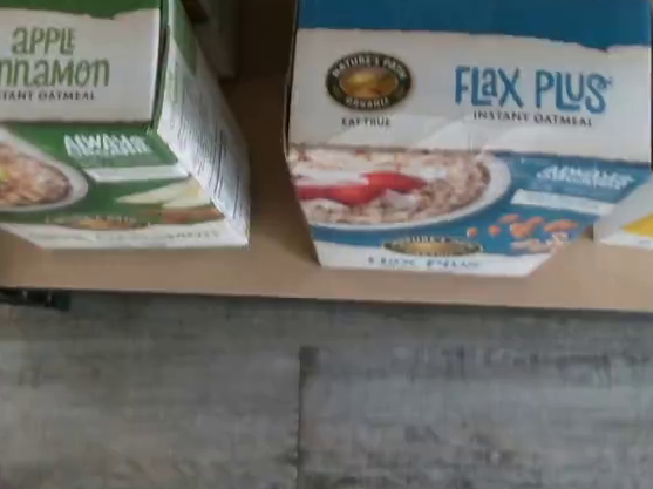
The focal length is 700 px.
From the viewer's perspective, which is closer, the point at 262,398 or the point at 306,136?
the point at 306,136

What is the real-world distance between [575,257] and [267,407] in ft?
0.770

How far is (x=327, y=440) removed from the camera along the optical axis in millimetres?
498

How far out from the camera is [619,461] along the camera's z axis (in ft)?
1.586

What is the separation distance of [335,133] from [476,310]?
299 millimetres

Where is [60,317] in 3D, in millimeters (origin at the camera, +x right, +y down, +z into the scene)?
(-195, 53, 527)

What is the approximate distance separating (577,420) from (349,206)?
28.6 centimetres

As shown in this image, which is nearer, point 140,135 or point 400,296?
point 140,135

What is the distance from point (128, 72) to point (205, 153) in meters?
0.070

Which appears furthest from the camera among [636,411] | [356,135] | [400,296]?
[636,411]

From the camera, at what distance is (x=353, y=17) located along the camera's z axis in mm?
249

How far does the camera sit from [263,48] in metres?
0.464

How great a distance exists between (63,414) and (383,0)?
1.300ft

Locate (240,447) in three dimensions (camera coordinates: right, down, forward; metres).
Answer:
(-0.061, 0.144, 0.502)

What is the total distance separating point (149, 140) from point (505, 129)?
0.122 m

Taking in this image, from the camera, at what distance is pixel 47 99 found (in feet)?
0.813

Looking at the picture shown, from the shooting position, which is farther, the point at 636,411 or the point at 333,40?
the point at 636,411

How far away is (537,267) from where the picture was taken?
0.434m

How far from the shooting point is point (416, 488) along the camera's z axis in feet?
1.603

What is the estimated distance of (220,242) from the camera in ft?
1.373

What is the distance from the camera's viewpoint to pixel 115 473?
1.658 feet

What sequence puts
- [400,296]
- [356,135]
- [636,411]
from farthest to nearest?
[636,411], [400,296], [356,135]

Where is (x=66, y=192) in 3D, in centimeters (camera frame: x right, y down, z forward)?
(-11.2, -2.2, 31.0)
